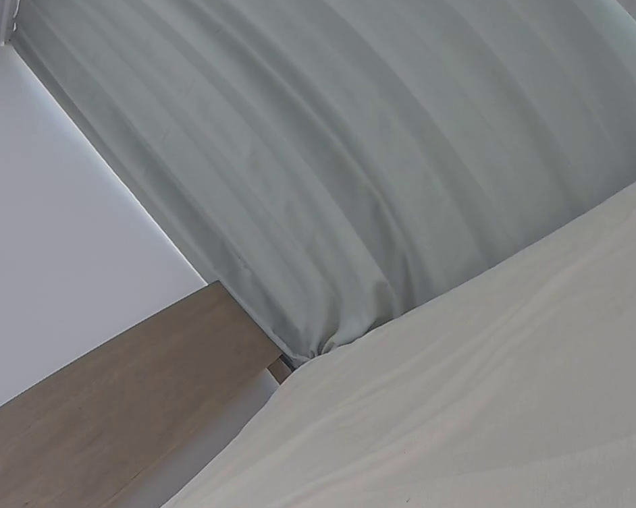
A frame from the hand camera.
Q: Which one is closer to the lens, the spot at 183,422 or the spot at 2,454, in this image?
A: spot at 2,454
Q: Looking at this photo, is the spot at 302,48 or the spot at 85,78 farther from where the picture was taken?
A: spot at 85,78
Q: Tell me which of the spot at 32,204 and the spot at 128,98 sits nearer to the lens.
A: spot at 32,204
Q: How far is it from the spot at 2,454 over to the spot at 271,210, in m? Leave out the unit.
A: 1.071
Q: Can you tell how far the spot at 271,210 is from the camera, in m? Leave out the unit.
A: 1.164
